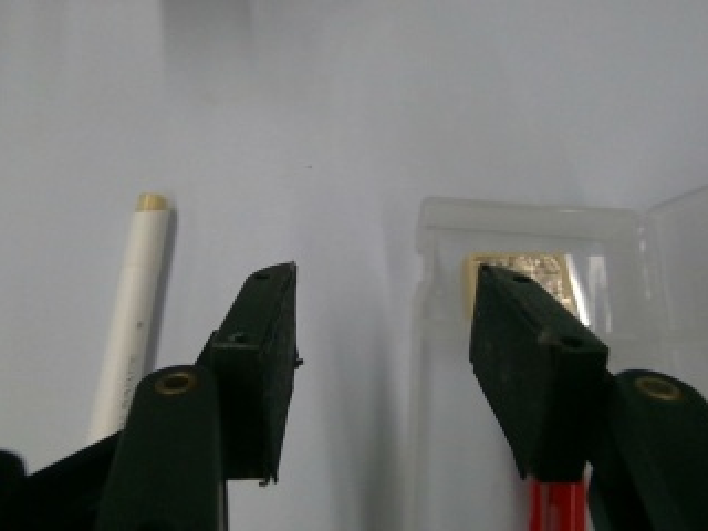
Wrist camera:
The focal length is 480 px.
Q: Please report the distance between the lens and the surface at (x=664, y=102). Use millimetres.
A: 199
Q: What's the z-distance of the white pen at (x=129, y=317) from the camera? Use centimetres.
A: 15.6
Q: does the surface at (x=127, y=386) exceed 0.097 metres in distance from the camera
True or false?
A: True.
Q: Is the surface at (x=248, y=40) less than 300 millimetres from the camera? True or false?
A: True.
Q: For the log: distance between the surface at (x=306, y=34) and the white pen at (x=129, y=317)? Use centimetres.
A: 14.2
